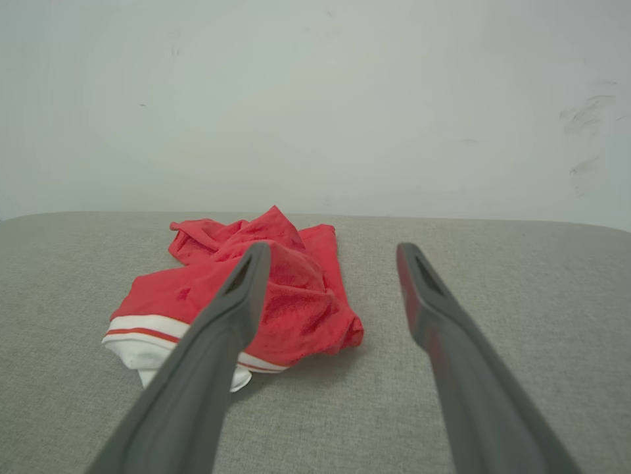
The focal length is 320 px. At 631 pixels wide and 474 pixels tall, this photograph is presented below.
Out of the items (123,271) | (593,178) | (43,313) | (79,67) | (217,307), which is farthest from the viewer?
(79,67)

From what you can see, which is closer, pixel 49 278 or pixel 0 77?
pixel 49 278

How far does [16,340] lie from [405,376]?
34.5cm

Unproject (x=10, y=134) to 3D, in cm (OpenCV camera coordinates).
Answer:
(-75.8, -25.4, 79.3)

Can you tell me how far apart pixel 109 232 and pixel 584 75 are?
795 mm

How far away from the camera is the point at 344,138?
2.041ft

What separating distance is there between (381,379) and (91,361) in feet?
0.763

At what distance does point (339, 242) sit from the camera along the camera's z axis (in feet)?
1.308

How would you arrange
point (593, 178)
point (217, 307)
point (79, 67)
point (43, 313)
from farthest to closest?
point (79, 67)
point (593, 178)
point (43, 313)
point (217, 307)

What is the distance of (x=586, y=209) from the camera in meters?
0.582

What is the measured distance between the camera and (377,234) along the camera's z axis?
41.7 cm

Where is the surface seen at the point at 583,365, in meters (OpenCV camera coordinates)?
(0.198, 0.095, 0.222)

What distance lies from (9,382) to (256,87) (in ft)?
1.817

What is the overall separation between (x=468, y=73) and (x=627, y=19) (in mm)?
242

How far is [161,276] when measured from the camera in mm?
276

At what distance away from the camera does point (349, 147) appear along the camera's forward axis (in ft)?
2.064

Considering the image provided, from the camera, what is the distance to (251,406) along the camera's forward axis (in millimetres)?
220

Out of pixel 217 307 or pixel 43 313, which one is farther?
pixel 43 313

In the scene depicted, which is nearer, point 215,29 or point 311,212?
point 215,29

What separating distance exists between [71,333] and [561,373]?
405 millimetres

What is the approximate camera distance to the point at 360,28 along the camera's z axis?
1.735 feet

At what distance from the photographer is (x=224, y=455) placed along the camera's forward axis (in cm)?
19.7

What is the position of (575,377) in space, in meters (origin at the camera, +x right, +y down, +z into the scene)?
(0.186, 0.101, 0.215)
